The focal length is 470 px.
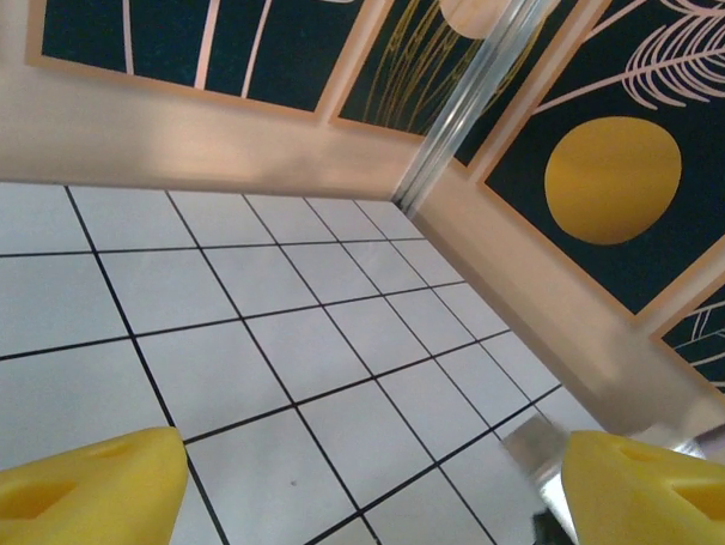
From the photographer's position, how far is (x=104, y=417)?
12.52 inches

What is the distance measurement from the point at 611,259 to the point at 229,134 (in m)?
0.543

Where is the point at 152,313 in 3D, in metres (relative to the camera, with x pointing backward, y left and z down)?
(-0.403, 0.179, 0.035)

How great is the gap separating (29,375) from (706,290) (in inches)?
28.22

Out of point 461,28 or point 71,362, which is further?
point 461,28

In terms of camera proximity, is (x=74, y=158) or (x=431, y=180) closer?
(x=74, y=158)

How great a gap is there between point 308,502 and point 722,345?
0.553m

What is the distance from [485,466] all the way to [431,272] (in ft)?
1.014

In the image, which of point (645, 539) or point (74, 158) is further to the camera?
point (74, 158)

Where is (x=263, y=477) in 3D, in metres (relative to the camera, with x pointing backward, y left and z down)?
(-0.339, 0.071, 0.148)

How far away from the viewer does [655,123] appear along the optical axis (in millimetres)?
615

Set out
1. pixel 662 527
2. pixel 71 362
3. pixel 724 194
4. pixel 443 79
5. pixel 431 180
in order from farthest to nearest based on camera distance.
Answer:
pixel 431 180 → pixel 443 79 → pixel 724 194 → pixel 71 362 → pixel 662 527

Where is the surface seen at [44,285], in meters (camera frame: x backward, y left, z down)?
(-0.373, 0.251, 0.010)

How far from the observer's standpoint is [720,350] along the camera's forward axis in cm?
58.3

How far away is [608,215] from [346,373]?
454 millimetres

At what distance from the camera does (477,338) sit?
0.621m

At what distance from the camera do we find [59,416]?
30.5 cm

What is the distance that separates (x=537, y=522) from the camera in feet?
0.788

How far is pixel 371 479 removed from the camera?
1.246ft

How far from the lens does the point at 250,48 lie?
0.517m

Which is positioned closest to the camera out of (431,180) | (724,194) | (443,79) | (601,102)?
(724,194)

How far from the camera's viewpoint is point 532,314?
0.746m

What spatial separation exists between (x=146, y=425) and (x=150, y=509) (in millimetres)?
280
